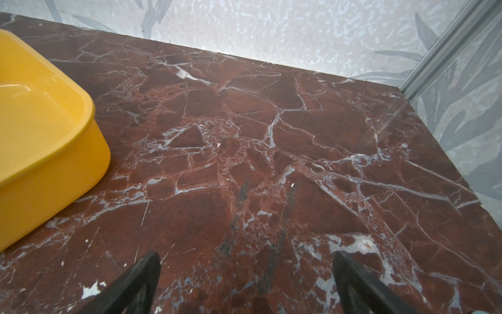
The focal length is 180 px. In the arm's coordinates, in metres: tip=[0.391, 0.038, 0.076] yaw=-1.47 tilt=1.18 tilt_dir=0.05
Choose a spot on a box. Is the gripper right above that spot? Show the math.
Box: at (40, 136)
Spot straight below the gripper: (236, 280)
Gap right in the image ≈ -0.224 m
Gap up in the image ≈ 0.119 m
Image right, in the arm's axes = (cos(yaw), sin(yaw)) = (cos(-1.47), sin(-1.47)) = (0.101, -0.995)
Image up, in the arm's axes = (-sin(yaw), cos(yaw)) = (0.995, 0.101)
Move = gap right * image right + gap up * image up = -0.224 * (0.101, -0.995) + 0.119 * (0.995, 0.101) = (0.096, 0.235) m
Target = tip + move = (0.391, 0.038) + (0.096, 0.235) = (0.487, 0.273) m
Distance to move = sqrt(0.096^2 + 0.235^2) = 0.254 m
Lined up (within 0.02 m)? 0.254 >= 0.02, so no
